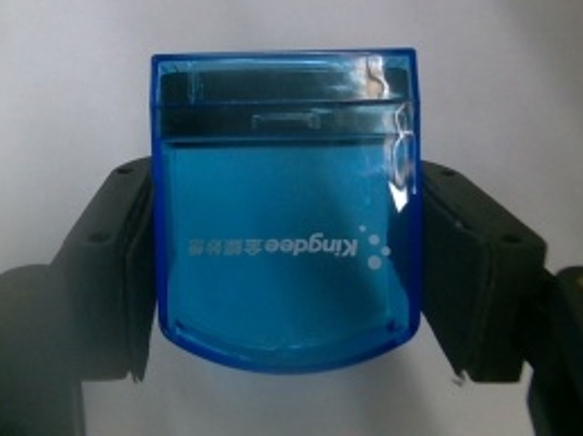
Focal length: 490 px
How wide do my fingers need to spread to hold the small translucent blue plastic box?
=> roughly 1.8 inches
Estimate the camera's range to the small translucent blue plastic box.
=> It's roughly 3.2 inches from the lens.
